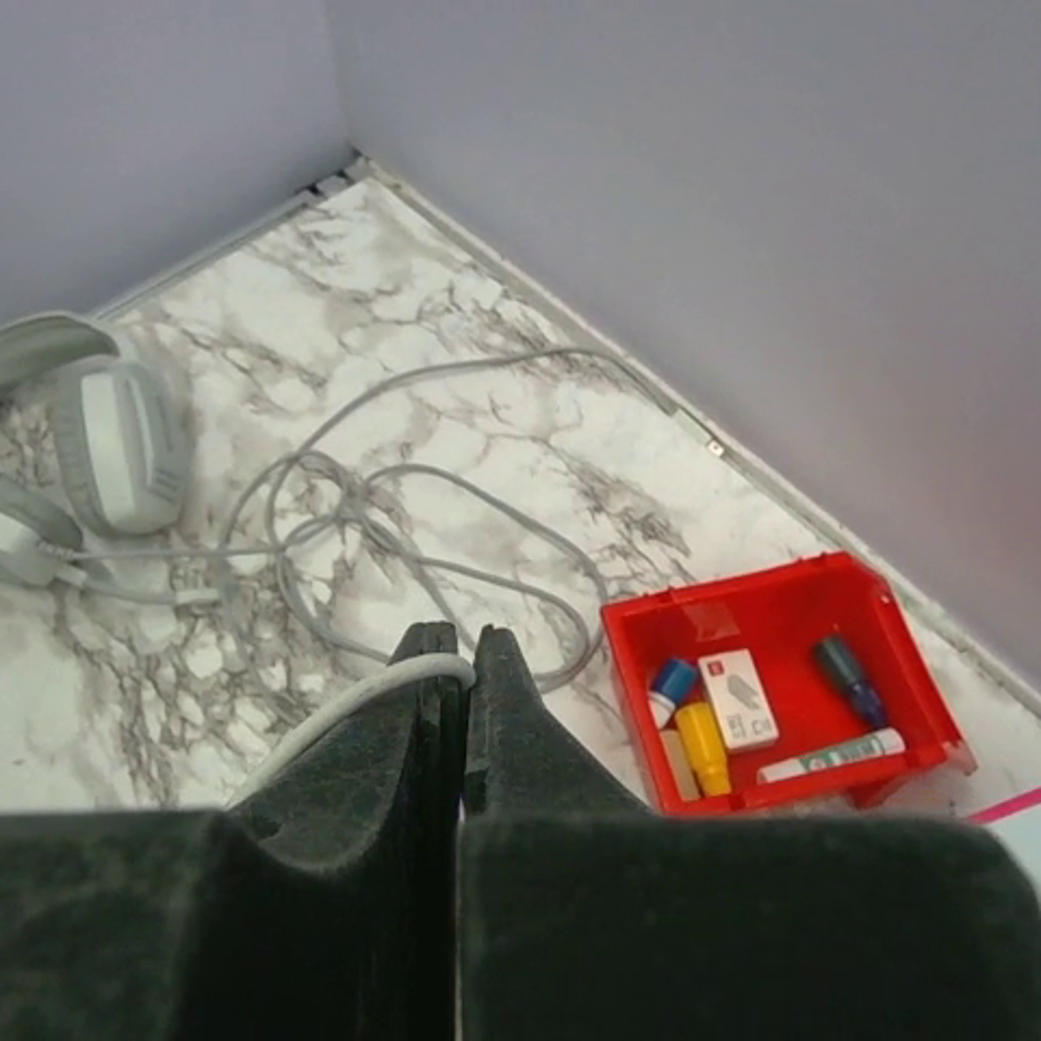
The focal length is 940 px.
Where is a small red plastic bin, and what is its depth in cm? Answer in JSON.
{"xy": [764, 612], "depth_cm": 53.1}
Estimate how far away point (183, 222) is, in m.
0.78
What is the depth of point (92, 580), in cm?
58.7
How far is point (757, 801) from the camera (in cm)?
44.3
